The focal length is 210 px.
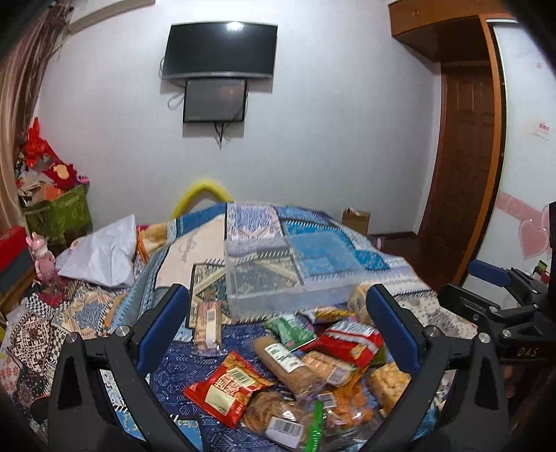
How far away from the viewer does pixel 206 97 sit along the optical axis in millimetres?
1098

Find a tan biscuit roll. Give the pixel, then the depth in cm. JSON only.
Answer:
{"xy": [285, 362], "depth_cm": 22.8}

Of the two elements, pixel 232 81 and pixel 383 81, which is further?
pixel 383 81

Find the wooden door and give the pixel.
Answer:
(462, 156)

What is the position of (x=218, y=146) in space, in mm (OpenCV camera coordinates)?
(-399, -518, 1324)

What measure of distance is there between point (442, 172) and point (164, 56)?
100.97 inches

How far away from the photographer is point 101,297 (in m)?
0.501

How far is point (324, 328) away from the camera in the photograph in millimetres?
334

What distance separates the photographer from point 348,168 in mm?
1609

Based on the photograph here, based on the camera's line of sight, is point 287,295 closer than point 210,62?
Yes

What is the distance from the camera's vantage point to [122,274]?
0.632 metres

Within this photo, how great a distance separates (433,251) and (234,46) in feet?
8.119

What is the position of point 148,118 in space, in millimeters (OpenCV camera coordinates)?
(-868, -709, 1111)

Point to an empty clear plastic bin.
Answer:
[288, 274]

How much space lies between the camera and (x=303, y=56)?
3.837 ft

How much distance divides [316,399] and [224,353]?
157mm

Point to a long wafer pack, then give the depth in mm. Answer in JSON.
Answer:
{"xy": [207, 323], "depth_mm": 313}

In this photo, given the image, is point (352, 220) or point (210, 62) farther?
point (352, 220)

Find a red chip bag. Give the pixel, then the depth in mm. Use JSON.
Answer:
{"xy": [228, 386], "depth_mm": 197}

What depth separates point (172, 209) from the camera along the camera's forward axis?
140.6 cm

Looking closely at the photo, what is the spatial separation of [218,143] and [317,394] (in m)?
1.416

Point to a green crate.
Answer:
[58, 212]

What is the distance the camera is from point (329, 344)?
0.264 metres
